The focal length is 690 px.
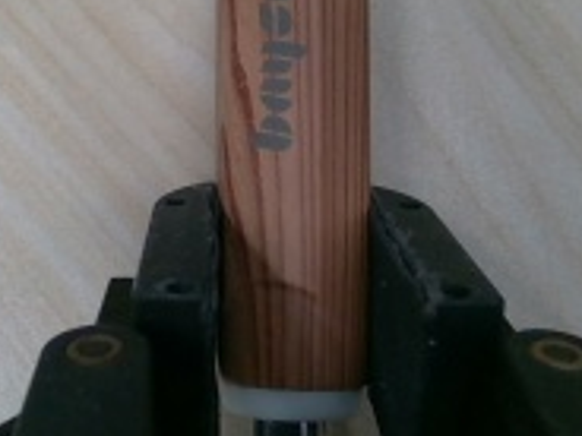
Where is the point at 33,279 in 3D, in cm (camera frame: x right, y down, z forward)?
(-4.2, 1.0, 11.0)

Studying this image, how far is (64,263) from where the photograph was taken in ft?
0.36

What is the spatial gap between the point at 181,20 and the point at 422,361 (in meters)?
0.07

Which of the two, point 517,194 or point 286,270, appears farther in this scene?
point 517,194

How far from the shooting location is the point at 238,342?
3.33 inches

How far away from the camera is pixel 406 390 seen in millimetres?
76

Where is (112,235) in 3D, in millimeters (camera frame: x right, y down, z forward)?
(-30, 3, 111)

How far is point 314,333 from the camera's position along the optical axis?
0.274 ft

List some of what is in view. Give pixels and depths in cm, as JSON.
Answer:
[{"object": "metal-shafted utensil", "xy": [295, 109], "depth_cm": 8.3}]

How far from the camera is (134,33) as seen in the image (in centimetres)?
11.2

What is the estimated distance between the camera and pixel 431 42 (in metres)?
0.12

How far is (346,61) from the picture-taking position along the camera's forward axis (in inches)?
3.34

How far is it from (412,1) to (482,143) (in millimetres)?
27

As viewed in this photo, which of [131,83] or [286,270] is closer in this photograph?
[286,270]

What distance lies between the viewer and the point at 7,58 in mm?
110

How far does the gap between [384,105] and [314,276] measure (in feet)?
0.14

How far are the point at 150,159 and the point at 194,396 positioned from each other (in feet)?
0.17

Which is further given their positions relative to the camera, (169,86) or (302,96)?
(169,86)
